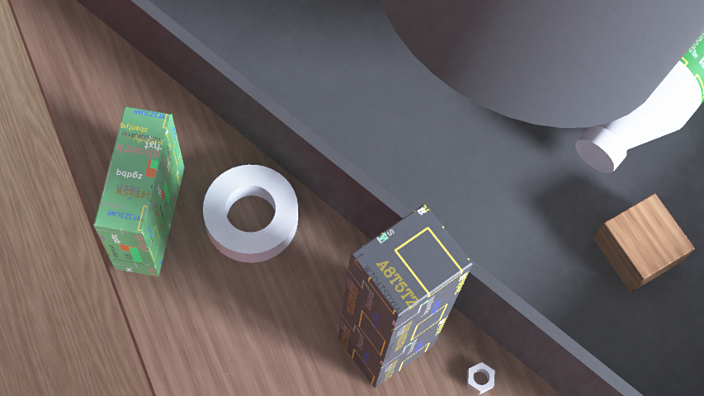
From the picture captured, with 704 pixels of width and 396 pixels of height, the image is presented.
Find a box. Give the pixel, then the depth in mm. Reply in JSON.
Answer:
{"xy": [400, 294], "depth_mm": 562}

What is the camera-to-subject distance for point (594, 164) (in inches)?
29.72

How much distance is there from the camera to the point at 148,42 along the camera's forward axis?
0.77 meters

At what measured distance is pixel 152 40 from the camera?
2.481 feet

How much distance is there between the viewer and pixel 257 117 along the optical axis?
728 mm

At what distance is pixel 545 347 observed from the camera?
2.231 feet

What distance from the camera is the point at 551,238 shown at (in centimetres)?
75.8

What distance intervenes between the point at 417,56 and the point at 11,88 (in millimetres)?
1075

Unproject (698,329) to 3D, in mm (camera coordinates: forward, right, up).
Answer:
(741, 221, -84)

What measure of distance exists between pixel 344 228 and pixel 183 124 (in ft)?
0.42

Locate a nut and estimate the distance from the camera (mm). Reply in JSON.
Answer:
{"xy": [484, 370], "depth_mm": 722}

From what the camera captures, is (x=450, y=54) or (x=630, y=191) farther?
(x=630, y=191)

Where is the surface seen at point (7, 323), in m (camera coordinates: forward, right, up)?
(1.499, -0.444, -0.162)

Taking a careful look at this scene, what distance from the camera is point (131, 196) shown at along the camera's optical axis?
0.67 m

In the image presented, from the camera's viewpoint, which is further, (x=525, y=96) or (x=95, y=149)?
(x=95, y=149)

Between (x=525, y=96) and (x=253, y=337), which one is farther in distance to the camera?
(x=253, y=337)

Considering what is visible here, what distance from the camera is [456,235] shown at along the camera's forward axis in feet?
2.48

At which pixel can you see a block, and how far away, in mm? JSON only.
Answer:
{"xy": [643, 242], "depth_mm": 728}

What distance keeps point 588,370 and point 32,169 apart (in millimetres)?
1085

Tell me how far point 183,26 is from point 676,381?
0.40 meters
